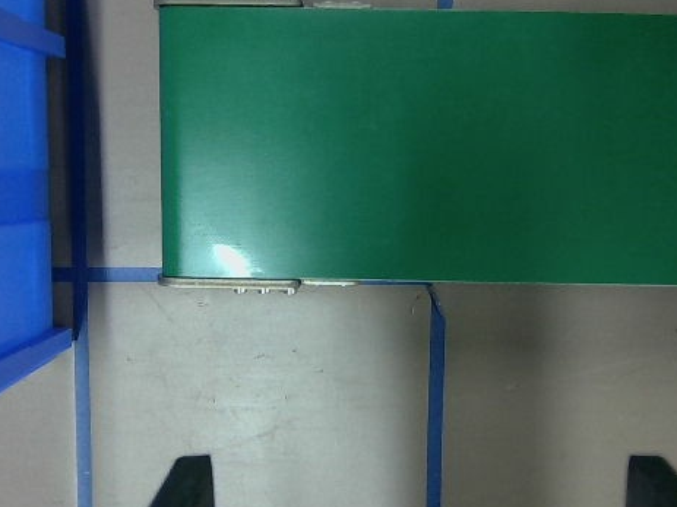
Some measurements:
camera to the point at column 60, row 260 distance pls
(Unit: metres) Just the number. 0.462
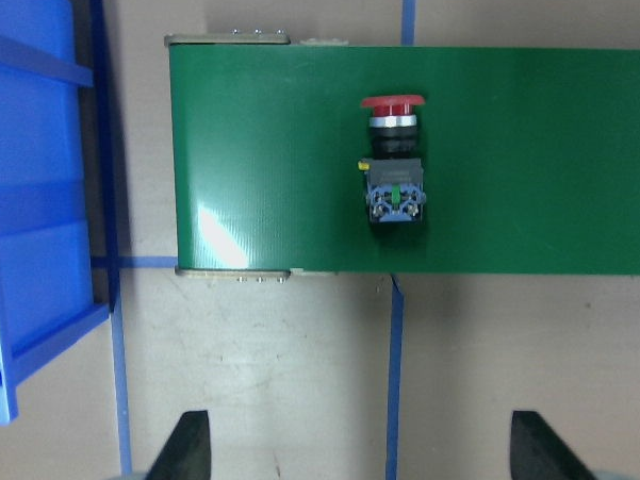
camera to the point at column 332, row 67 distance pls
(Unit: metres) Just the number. 0.321
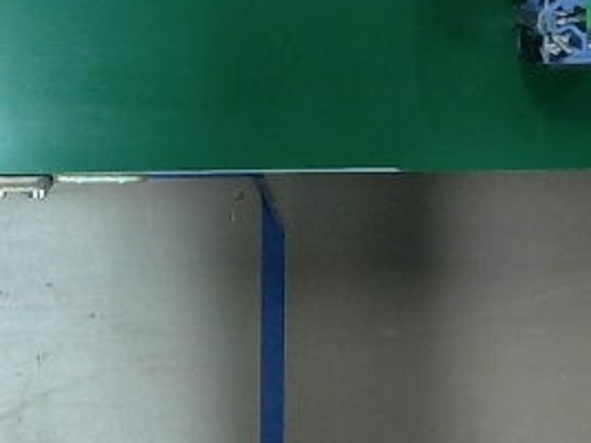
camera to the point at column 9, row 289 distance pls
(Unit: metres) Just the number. 0.433
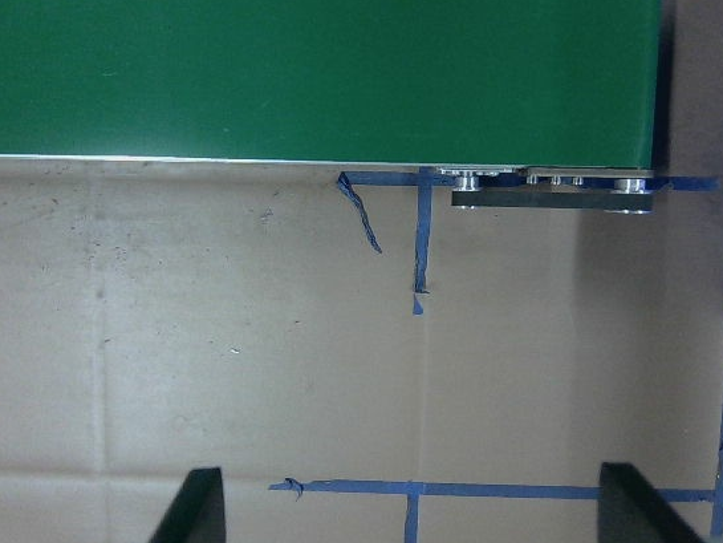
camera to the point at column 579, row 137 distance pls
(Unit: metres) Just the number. 0.381
